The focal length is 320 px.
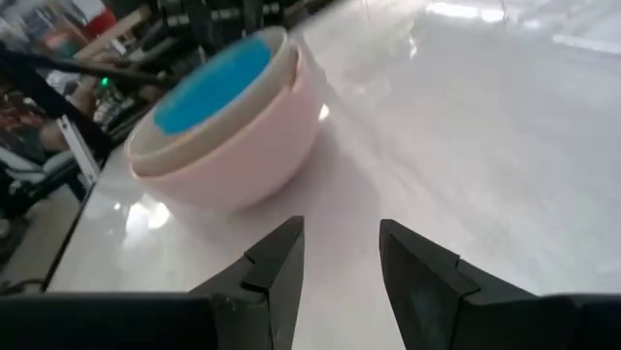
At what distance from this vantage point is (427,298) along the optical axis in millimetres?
67

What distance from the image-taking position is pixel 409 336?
0.258 feet

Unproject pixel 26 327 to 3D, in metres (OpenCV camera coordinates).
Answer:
(-0.032, 0.017, 0.035)

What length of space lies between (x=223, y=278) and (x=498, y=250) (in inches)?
5.86

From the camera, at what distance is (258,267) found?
6.9 cm

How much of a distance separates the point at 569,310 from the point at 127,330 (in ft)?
0.162

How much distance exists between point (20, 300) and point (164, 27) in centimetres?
53.5

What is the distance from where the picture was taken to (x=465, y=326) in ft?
0.176

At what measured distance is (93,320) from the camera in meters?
0.035

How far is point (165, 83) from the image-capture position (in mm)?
663

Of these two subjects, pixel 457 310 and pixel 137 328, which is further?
pixel 457 310

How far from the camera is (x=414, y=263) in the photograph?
0.073m

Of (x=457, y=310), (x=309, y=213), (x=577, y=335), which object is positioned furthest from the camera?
(x=309, y=213)

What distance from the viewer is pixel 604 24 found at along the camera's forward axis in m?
0.229

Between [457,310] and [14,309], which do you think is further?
[457,310]

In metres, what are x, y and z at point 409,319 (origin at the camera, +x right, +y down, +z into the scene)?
(0.025, 0.036, 0.078)

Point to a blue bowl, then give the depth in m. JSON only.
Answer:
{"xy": [214, 71], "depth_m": 0.345}
